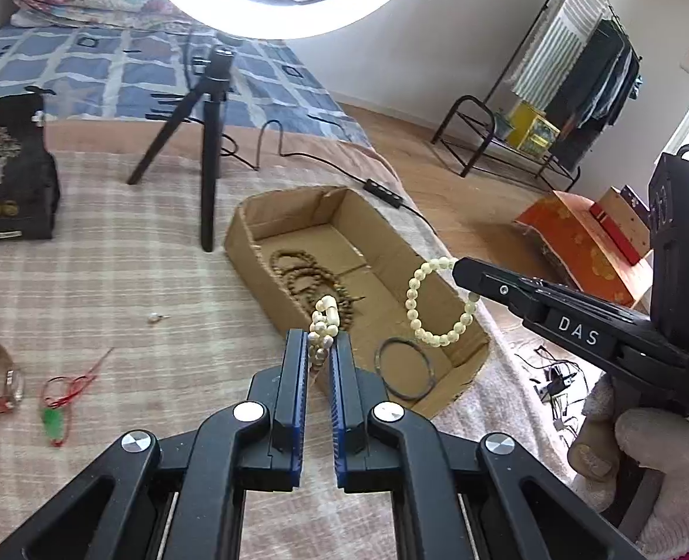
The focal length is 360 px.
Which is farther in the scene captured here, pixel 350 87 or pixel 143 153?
pixel 350 87

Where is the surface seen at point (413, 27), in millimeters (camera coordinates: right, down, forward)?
(394, -1307, 1540)

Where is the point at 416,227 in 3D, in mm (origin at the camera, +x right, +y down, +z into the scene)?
(115, -83, 566)

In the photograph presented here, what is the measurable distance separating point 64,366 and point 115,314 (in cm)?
6.8

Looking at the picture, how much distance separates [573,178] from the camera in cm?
257.1

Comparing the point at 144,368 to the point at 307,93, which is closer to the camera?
the point at 144,368

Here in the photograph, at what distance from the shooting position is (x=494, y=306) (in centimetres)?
115.5

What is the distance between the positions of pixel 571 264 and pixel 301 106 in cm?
138.6

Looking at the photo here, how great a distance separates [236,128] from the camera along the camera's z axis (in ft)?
1.738

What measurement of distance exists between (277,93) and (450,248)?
2.644 feet

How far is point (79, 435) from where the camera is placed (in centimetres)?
19.0

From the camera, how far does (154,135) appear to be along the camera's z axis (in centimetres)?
42.9

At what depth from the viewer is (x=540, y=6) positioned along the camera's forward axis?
1588 mm

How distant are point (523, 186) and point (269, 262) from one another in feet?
8.280

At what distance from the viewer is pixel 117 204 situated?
13.11 inches

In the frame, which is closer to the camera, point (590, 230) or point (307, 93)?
point (307, 93)

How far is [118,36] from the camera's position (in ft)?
2.124

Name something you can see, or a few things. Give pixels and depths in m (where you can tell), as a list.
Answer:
- thin dark bangle (406,368)
- cardboard box (256,254): 0.299 m
- cream bead bracelet (439,301)
- checked blanket (79,289): 0.256 m
- red-corded green pendant (57,407): 0.191 m
